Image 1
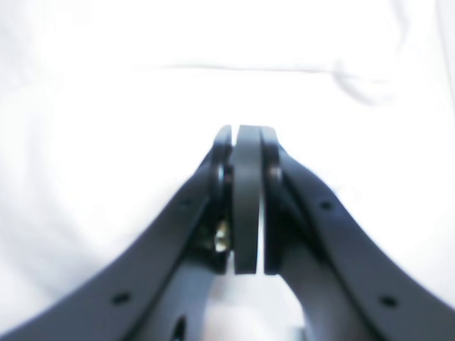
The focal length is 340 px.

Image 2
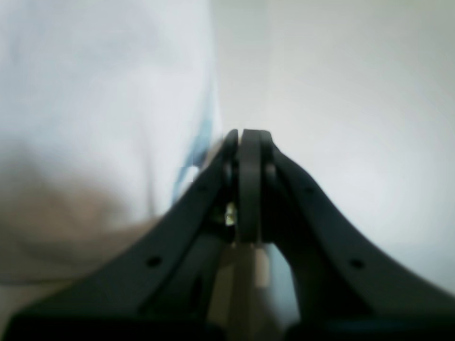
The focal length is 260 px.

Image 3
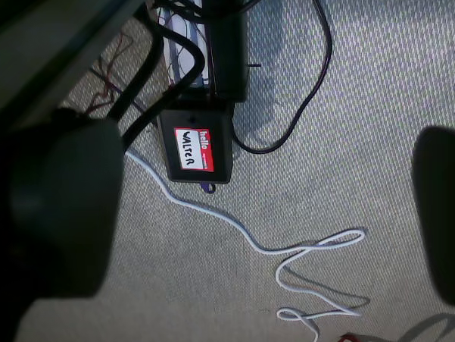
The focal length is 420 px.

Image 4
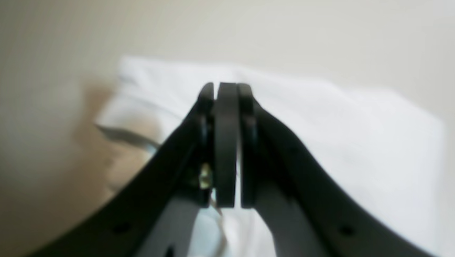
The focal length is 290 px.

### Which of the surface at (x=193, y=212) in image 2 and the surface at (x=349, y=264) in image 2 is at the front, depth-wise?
The surface at (x=349, y=264) in image 2

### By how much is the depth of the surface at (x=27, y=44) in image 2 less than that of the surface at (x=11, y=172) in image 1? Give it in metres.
0.021 m

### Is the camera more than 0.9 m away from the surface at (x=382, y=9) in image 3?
No

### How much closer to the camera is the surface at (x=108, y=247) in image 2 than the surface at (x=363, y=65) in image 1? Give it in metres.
0.044 m

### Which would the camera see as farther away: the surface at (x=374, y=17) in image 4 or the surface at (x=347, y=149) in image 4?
The surface at (x=374, y=17) in image 4

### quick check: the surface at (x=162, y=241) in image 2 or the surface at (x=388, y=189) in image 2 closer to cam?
The surface at (x=162, y=241) in image 2

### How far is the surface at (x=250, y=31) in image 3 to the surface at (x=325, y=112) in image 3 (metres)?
~0.180 m

